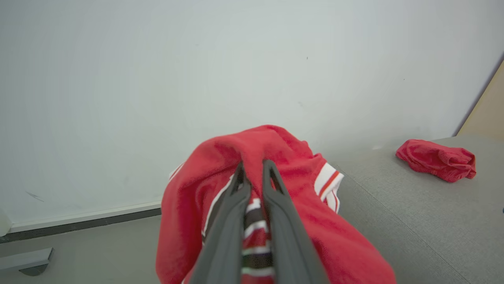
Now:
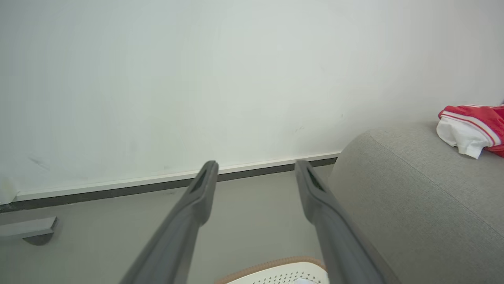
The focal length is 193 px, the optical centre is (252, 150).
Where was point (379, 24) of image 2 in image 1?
[343, 67]
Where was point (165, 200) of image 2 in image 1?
[156, 226]
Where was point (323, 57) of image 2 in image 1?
[297, 96]
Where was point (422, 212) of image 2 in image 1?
[378, 232]
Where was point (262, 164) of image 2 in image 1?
hidden
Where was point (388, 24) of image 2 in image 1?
[350, 67]
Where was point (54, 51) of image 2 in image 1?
[58, 99]
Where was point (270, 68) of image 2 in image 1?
[251, 107]
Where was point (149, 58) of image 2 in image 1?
[144, 102]
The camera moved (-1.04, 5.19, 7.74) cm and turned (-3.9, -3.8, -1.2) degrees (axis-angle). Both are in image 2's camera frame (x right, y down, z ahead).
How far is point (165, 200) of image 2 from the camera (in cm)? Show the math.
In image 1: (156, 226)
Lens distortion: small
Without the rotation = (156, 226) rotated by (3.9, 3.8, 1.2) degrees = (172, 207)
Disparity in x = 172 - 165 = 7 px, too small to triangulate
Depth by eye ≈ 68.6 cm
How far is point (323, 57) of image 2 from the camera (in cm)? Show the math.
In image 1: (297, 96)
Lens distortion: small
Without the rotation = (297, 96) rotated by (3.9, 3.8, 1.2) degrees = (313, 82)
Disparity in y = 82 - 57 = 25 px
Pixels from centre = 82 - 150 = -68 px
Depth = (focal length × move down - pixels from centre × move ahead) / disparity = (193 × 5.19 - (-68) × 7.74) / 25 = (1001.67 - (-526.32)) / 25 = 1527.99 / 25 = 61.1 cm
